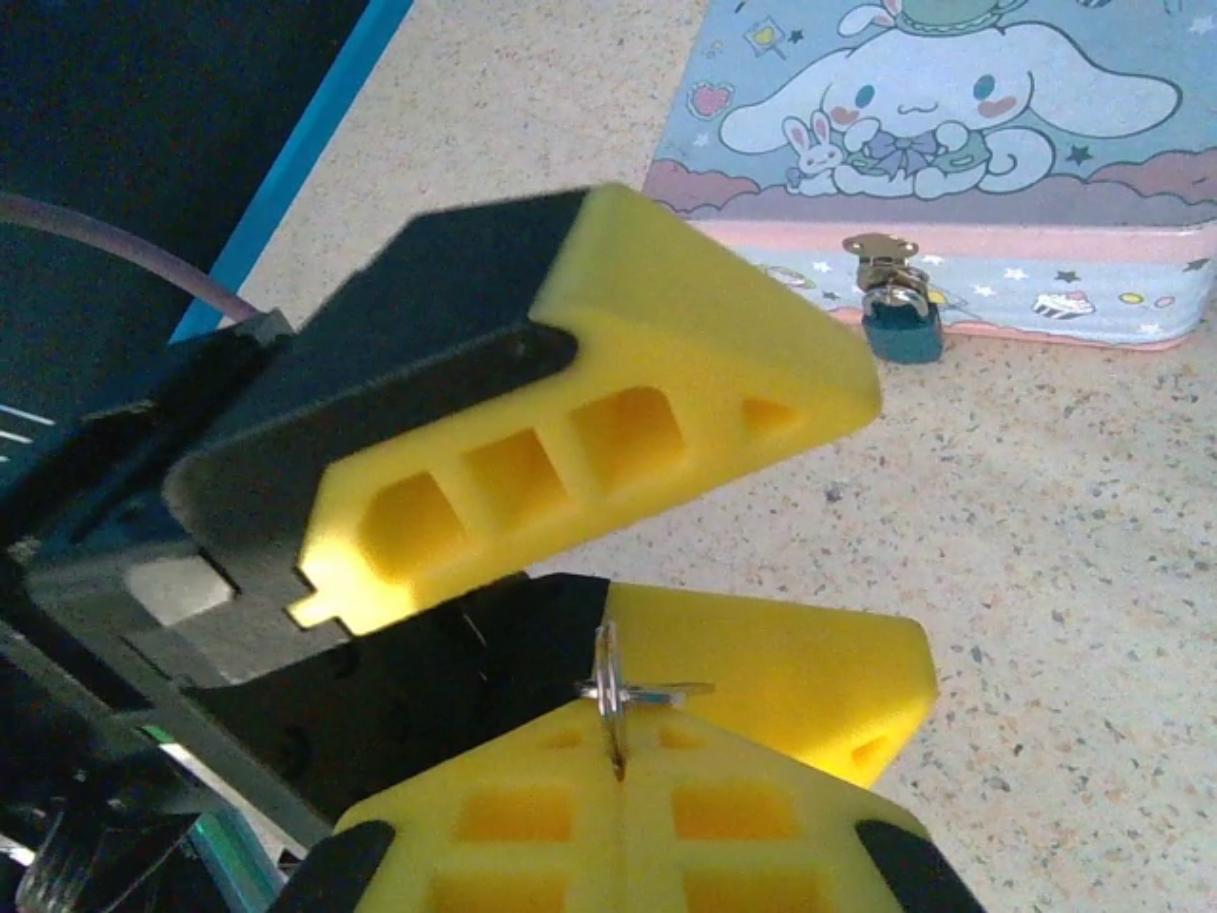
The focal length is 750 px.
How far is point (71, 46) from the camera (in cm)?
47.8
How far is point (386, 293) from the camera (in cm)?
8.1
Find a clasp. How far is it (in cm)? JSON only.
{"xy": [879, 253], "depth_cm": 23.1}
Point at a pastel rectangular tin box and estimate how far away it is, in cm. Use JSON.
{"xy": [951, 115], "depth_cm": 21.7}
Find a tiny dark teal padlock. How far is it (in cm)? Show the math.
Pixel: (898, 330)
Edges: (861, 307), (931, 290)
Apparent size = sqrt((931 - 861)^2 + (307 - 290)^2) = 72 px
Actual size ≈ 2.3 cm
Depth = focal length * actual size / apparent size = 750 * 2.3 / 72 = 24.0 cm
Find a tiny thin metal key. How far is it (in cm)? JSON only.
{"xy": [613, 695], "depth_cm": 8.1}
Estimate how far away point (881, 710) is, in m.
0.108
